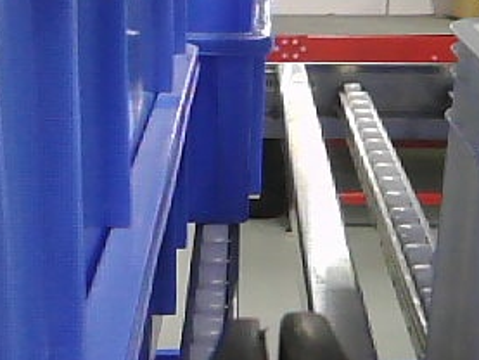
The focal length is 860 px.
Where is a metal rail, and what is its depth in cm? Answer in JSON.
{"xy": [334, 296], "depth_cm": 62.1}
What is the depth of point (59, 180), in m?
0.23
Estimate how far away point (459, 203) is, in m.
0.45
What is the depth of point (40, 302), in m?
0.23
